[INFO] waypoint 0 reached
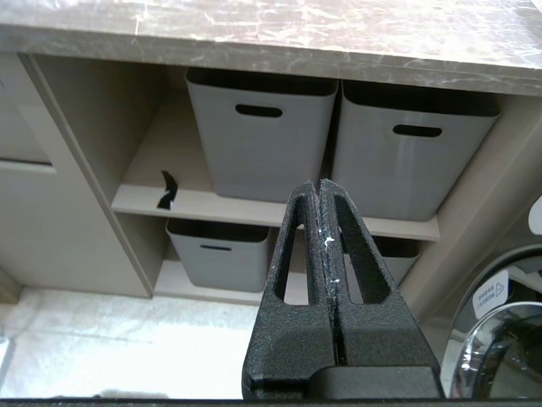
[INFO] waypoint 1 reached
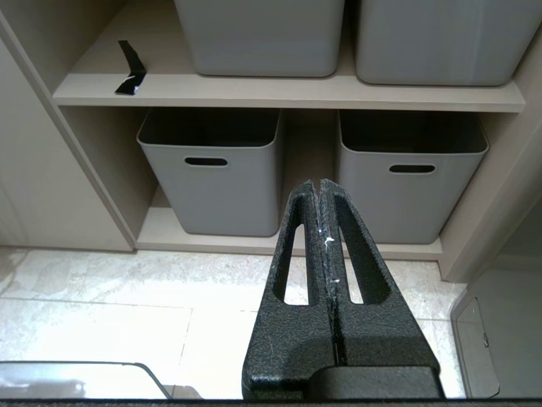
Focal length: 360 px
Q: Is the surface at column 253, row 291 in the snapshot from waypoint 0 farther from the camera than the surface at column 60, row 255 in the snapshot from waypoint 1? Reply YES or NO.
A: YES
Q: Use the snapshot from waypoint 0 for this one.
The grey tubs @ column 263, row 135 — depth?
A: 691 mm
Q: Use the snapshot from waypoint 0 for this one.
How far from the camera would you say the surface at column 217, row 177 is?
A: 812 mm
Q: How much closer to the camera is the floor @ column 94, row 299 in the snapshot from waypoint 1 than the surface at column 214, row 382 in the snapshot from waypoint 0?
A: 165 mm
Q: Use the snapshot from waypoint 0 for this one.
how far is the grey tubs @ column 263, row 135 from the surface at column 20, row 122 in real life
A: 428 mm
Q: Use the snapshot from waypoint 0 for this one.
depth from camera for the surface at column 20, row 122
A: 655 mm
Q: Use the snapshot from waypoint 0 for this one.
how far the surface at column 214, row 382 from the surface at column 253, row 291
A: 284 mm
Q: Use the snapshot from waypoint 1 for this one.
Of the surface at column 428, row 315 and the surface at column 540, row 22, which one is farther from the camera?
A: The surface at column 428, row 315
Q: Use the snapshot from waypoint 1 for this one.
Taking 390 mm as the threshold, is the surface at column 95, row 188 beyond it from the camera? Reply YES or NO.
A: YES
